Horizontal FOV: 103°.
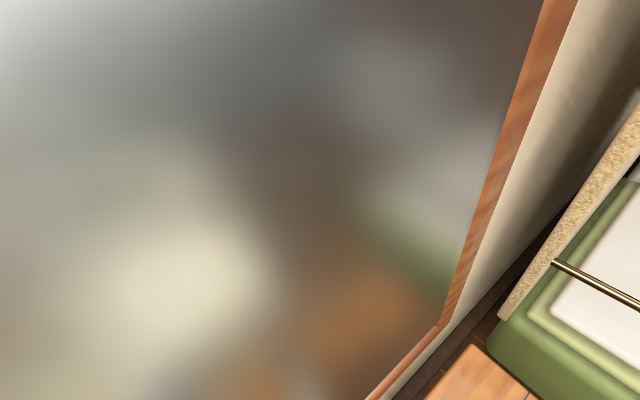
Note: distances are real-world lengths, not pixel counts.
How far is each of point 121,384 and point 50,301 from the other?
0.217 ft

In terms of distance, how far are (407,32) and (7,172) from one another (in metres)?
0.16

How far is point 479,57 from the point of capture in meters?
0.18

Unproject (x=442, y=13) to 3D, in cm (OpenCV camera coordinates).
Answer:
(6.5, -9.9, 13.6)

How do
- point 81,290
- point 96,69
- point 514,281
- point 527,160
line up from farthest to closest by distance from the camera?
point 514,281, point 527,160, point 81,290, point 96,69

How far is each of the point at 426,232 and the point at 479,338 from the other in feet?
5.63

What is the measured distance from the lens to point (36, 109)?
0.217ft

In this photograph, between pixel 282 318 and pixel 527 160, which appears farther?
pixel 527 160

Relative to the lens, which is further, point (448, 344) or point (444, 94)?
point (448, 344)

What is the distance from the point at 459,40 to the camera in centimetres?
15.4

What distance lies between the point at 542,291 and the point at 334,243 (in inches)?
58.41

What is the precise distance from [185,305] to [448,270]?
403 mm

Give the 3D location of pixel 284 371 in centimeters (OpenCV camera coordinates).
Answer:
(-3.2, 15.4, 22.8)

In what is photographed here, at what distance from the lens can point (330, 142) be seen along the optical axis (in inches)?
5.18

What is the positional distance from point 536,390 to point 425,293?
1.49 meters

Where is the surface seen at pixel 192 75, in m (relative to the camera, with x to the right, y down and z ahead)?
(-0.041, -0.040, 0.083)

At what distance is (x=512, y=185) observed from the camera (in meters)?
0.74

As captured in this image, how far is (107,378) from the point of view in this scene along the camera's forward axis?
0.12 metres

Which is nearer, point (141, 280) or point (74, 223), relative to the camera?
point (74, 223)

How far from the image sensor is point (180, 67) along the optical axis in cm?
8.0

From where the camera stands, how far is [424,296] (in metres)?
0.40

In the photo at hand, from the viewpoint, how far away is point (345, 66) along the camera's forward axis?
0.379 feet

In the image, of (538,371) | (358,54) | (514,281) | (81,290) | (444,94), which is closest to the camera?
(81,290)
